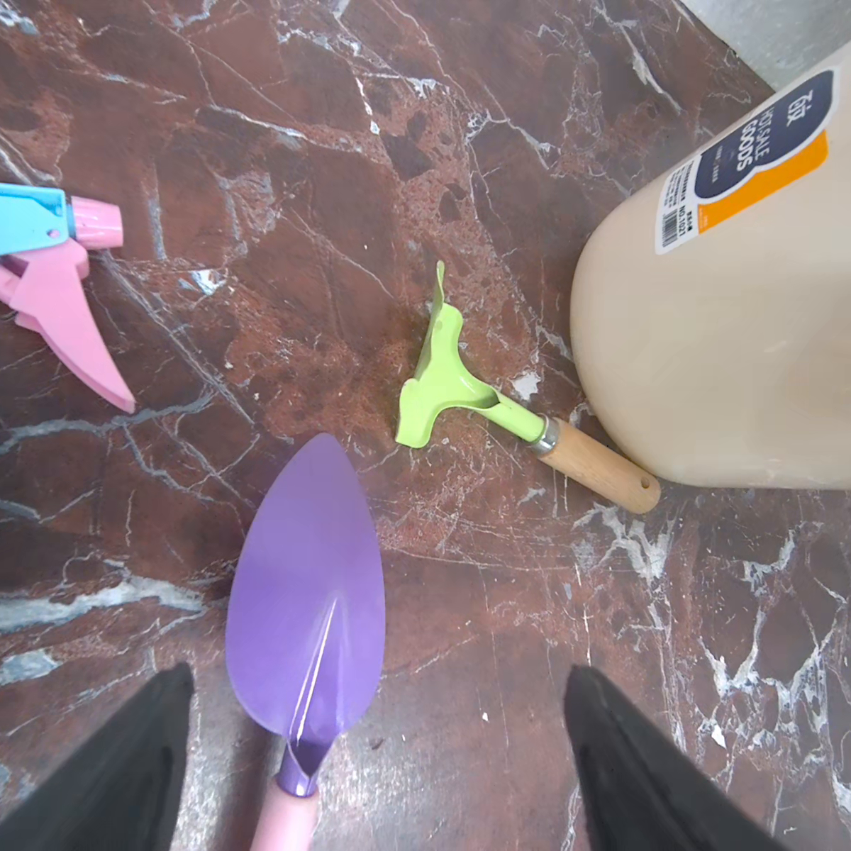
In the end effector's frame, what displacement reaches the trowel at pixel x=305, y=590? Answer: 2.4 cm to the left, then 3.6 cm down, then 6.2 cm forward
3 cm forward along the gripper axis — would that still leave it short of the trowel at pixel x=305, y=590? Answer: yes
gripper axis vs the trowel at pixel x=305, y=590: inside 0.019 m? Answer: no
